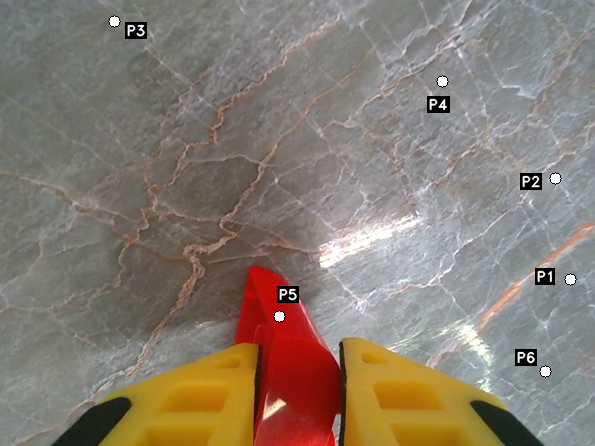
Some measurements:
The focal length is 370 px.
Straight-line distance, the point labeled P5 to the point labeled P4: 2.9in.
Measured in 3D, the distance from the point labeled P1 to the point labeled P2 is 1.7in.
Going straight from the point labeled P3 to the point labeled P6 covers 7.4in.
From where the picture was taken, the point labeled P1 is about 5.2in away.
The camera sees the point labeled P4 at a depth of 3.8in.
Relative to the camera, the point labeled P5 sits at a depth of 3.2in.
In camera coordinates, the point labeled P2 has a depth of 4.6in.
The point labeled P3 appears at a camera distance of 3.0in.
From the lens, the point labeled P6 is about 5.8in away.
